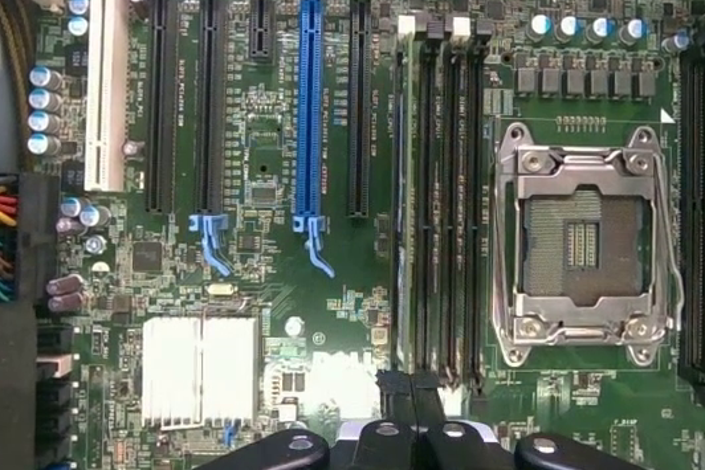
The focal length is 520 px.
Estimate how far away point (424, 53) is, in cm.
21.6
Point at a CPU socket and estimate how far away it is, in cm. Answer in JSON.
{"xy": [579, 228], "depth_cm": 22.1}
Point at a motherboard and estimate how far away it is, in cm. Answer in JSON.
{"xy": [451, 133], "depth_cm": 22.1}
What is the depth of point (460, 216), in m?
0.22
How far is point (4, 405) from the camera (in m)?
0.17
